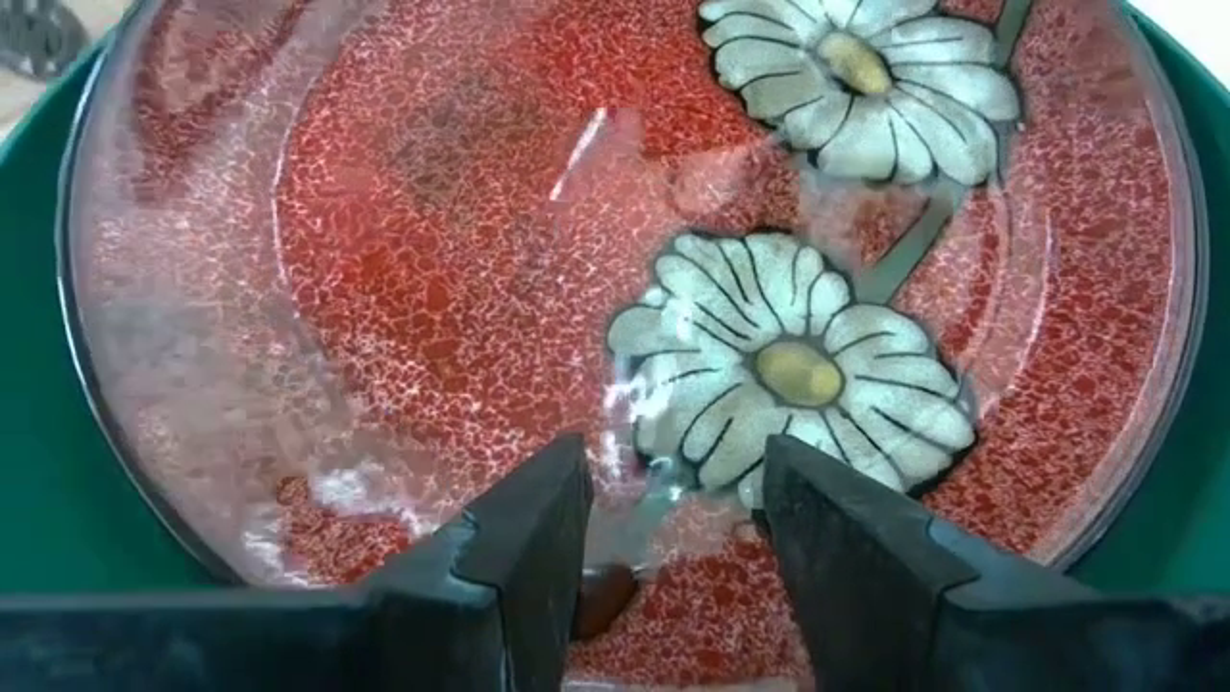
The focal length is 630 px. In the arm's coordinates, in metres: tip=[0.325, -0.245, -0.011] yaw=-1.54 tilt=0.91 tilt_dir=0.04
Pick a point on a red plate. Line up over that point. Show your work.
Red plate: pixel (429, 260)
Going straight down, the gripper lands at: (674, 483)
Gap right in the image ≈ -0.054 m
Gap up in the image ≈ 0.049 m
Image right, in the arm's axes = (cos(yaw), sin(yaw)) = (cos(-1.54), sin(-1.54)) = (0.031, -1.000)
Image up, in the arm's axes = (-sin(yaw), cos(yaw)) = (1.000, 0.031)
Move = gap right × image right + gap up × image up = -0.054 × (0.031, -1.000) + 0.049 × (1.000, 0.031) = (0.047, 0.056) m
New position = tip + move = (0.325, -0.245) + (0.047, 0.056) = (0.372, -0.189) m
Distance to move = √(0.047² + 0.056²) = 0.073 m
Already lined up (within 0.02 m)? 0.073 ≥ 0.02, so no
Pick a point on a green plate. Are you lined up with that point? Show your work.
Green plate: pixel (83, 537)
Going straight down, the gripper lands at: (674, 483)
Gap right in the image ≈ -0.108 m
Gap up in the image ≈ -0.011 m
Image right, in the arm's axes = (cos(yaw), sin(yaw)) = (cos(-1.54), sin(-1.54)) = (0.031, -1.000)
Image up, in the arm's axes = (-sin(yaw), cos(yaw)) = (1.000, 0.031)
Move = gap right × image right + gap up × image up = -0.108 × (0.031, -1.000) + (-0.011) × (1.000, 0.031) = (-0.014, 0.108) m
New position = tip + move = (0.325, -0.245) + (-0.014, 0.108) = (0.311, -0.137) m
Distance to move = √((-0.014)² + 0.108²) = 0.109 m
Lined up (within 0.02 m)? 0.109 ≥ 0.02, so no
